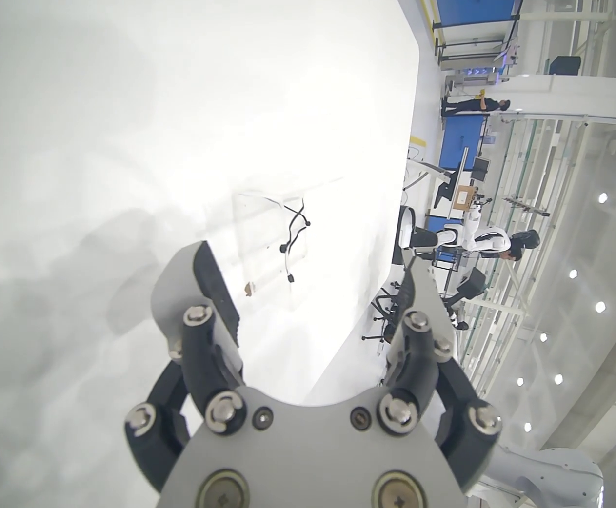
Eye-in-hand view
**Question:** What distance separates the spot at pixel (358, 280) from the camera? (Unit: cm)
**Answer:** 46.8cm

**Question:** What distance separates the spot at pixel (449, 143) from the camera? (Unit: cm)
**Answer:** 434.7cm

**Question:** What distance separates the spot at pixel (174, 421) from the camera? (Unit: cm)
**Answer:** 7.4cm

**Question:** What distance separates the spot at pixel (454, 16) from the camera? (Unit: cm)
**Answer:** 258.9cm

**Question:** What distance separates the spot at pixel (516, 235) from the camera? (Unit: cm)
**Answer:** 218.2cm

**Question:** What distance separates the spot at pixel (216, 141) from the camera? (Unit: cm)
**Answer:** 14.4cm

